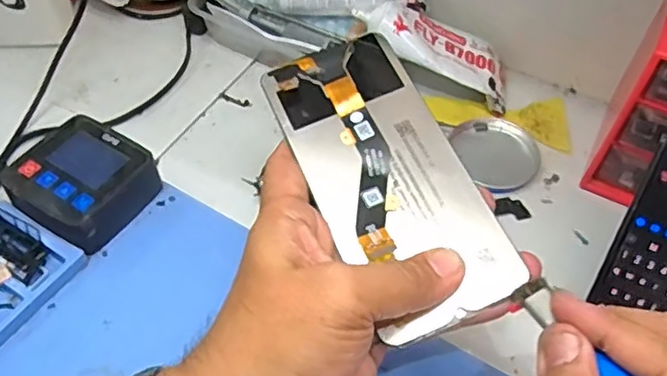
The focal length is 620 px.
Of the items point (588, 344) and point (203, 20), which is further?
point (203, 20)

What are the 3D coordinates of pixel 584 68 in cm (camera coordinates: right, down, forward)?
(19.4, -9.2, 47.8)

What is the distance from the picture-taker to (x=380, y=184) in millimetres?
292

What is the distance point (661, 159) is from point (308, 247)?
0.673 ft

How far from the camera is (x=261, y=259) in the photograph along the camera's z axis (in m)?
0.24

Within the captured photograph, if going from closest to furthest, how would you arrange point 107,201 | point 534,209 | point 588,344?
1. point 588,344
2. point 107,201
3. point 534,209

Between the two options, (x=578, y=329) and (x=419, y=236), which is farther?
(x=419, y=236)

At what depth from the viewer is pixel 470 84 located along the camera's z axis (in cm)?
45.1

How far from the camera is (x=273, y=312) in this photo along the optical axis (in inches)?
8.83

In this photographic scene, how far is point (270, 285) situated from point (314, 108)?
11.5cm

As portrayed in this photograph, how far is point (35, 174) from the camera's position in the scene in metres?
0.37

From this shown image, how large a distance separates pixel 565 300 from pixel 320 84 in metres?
0.16

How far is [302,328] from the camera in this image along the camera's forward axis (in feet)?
0.72

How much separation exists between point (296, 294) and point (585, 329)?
0.340ft

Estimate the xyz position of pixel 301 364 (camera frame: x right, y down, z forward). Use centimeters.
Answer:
(-1.1, 6.1, 21.5)

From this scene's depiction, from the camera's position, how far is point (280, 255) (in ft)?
0.80

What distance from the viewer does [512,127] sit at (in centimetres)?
45.4

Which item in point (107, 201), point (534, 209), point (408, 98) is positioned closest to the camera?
point (408, 98)

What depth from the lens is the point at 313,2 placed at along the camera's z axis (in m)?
0.46

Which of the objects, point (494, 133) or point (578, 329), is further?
point (494, 133)

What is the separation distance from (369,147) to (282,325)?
11.2cm

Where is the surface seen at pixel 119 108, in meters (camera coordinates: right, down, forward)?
(-0.157, -0.058, 0.454)

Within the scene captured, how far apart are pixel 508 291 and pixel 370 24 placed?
0.25 meters
